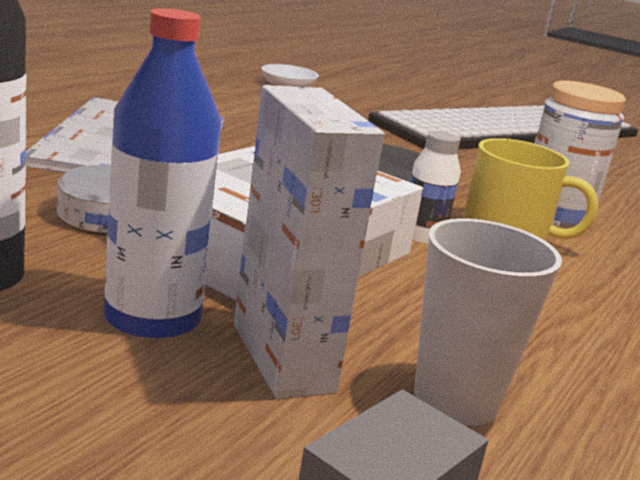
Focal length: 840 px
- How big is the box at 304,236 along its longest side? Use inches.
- Approximately 7.6 inches
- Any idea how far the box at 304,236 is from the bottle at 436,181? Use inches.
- Approximately 12.3 inches
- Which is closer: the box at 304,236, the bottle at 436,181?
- The box
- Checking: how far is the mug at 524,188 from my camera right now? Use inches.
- Approximately 30.0 inches
